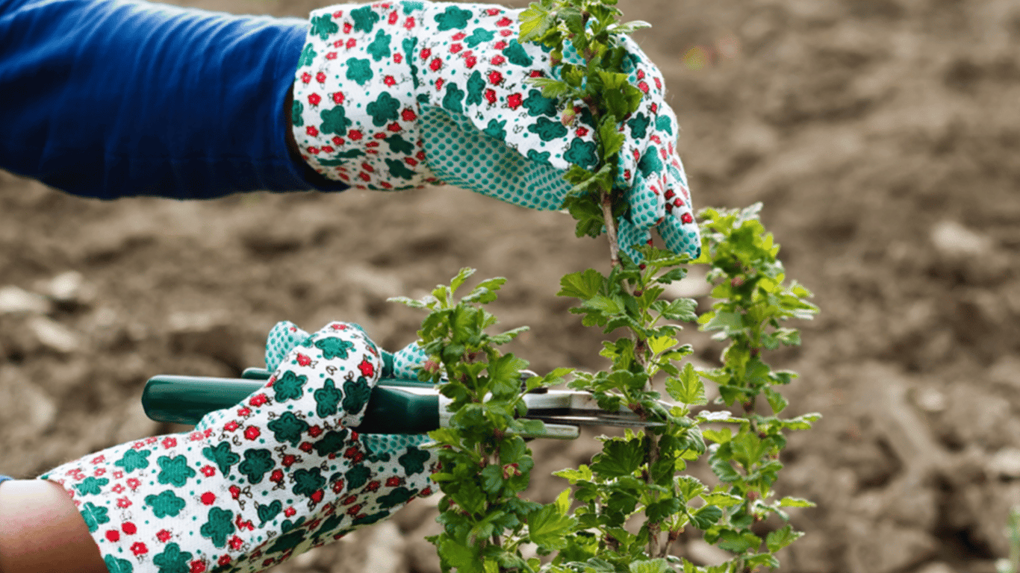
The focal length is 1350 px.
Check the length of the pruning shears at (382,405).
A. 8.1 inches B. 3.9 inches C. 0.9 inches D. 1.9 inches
A

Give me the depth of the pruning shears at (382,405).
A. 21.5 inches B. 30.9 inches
A

